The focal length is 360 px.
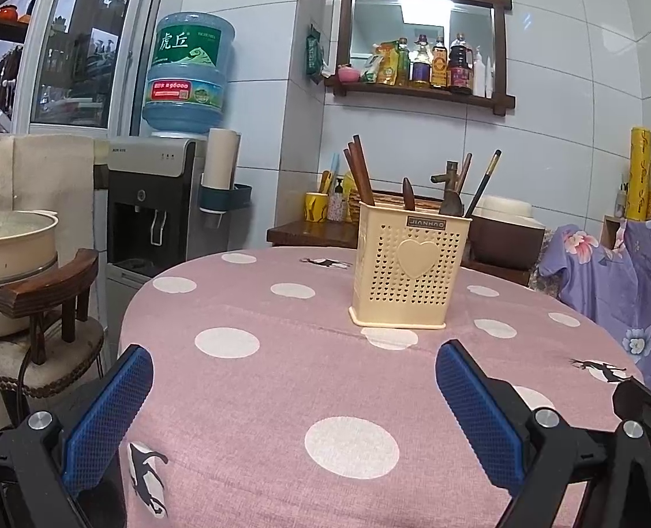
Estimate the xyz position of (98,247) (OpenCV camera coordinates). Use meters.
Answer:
(-0.732, -0.045, 0.977)

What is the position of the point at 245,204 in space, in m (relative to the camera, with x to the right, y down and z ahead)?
(-0.242, -0.181, 1.049)

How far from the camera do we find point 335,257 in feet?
2.63

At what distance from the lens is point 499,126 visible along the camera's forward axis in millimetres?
1215

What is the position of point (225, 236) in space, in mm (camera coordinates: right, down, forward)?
(-334, -93, 1157)

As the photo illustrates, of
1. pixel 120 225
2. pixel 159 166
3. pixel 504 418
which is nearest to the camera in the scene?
pixel 504 418

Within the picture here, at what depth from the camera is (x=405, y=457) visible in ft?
0.75

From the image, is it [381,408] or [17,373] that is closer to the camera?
[381,408]

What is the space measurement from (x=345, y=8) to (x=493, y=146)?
2.788ft

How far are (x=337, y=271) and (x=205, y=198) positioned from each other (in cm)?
46.6

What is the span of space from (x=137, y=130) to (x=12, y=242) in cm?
82.8

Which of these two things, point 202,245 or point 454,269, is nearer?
point 454,269

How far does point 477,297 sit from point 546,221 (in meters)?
0.92

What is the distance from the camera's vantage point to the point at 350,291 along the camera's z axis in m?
0.58

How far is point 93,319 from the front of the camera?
1.843 feet

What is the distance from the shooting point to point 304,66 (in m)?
1.10

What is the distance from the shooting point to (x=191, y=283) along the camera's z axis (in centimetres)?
52.4

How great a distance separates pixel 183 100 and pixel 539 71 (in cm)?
135.7

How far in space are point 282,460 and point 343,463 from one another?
42 millimetres

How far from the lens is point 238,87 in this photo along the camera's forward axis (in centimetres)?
105.1

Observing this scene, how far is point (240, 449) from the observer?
217 mm

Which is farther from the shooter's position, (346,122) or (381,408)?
(346,122)

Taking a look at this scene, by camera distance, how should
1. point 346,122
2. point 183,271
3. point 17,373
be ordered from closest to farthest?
point 17,373, point 183,271, point 346,122
